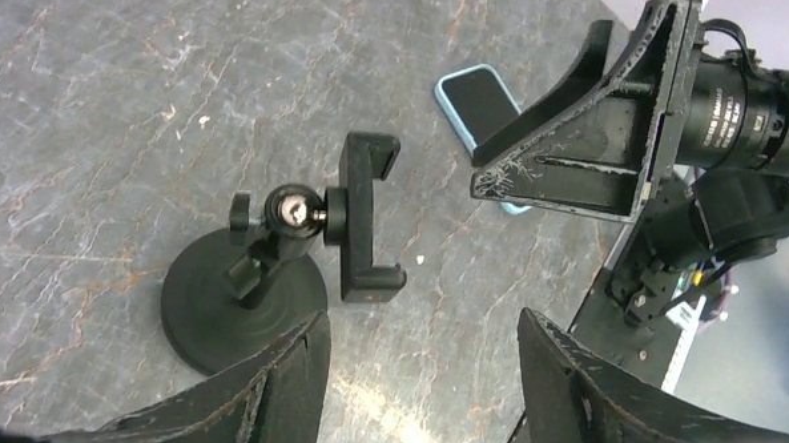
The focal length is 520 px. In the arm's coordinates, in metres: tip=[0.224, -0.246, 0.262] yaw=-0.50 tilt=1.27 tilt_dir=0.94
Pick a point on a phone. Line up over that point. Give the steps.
Phone: pixel (473, 97)
Going straight down, the gripper lands at: (289, 402)
Gap right in the image ≈ 0.147 m
Gap up in the image ≈ 0.291 m
Image right, in the arm's axes = (cos(yaw), sin(yaw)) = (cos(-0.50), sin(-0.50)) = (0.878, -0.479)
Image up, in the arm's axes = (-sin(yaw), cos(yaw)) = (0.479, 0.878)
Move = gap right × image right + gap up × image up = 0.147 × (0.878, -0.479) + 0.291 × (0.479, 0.878) = (0.268, 0.185) m
New position = tip + move = (0.224, -0.246) + (0.268, 0.185) = (0.492, -0.061) m
Distance to move = √(0.268² + 0.185²) = 0.326 m
Lined up before the move (within 0.02 m)? 0.326 ≥ 0.02, so no
